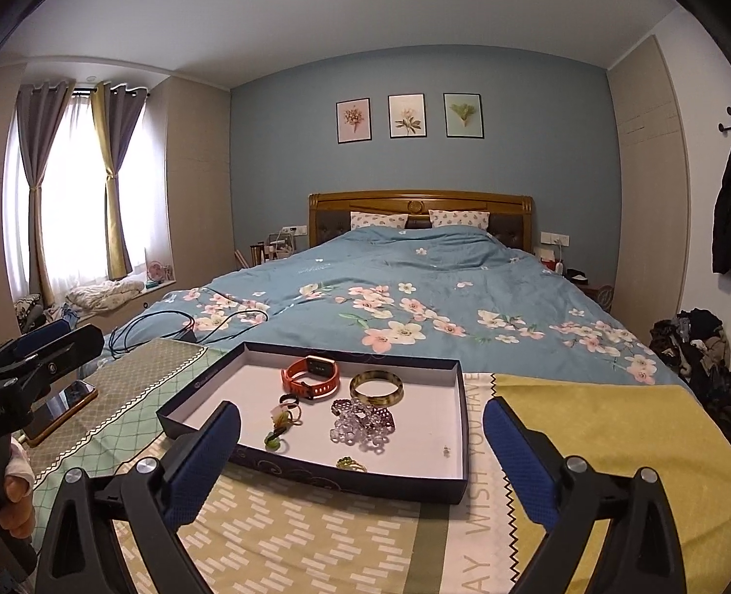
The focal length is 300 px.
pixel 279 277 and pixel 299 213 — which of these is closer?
pixel 279 277

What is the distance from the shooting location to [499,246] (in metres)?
1.806

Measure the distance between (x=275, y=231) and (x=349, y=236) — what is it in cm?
98.7

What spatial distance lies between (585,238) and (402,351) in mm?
2256

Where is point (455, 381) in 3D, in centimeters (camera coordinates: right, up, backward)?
(10.9, -10.0, -34.1)

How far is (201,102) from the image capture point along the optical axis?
82.75 inches

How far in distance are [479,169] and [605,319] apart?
1.679 m

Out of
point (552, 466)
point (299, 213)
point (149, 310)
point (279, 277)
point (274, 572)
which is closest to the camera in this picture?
point (552, 466)

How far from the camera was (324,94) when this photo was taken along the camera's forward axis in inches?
87.55

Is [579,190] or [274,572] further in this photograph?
[579,190]

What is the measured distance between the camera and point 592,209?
1833 millimetres

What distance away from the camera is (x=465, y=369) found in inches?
19.91

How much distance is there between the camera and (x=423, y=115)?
2.062 m

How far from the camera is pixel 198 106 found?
6.868 ft

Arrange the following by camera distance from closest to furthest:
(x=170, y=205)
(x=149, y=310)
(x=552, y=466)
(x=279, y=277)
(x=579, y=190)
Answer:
1. (x=552, y=466)
2. (x=149, y=310)
3. (x=279, y=277)
4. (x=579, y=190)
5. (x=170, y=205)

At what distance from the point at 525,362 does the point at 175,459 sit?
61.3 centimetres

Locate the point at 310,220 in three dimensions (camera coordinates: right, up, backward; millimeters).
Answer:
(-469, 658, -2494)

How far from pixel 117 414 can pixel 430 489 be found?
370mm

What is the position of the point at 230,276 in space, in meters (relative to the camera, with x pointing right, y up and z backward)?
(-0.640, 0.106, -1.330)

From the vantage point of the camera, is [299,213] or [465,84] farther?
[299,213]

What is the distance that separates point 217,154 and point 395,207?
1.843 m

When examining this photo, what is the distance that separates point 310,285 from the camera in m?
1.039

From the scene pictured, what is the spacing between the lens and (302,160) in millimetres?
2456
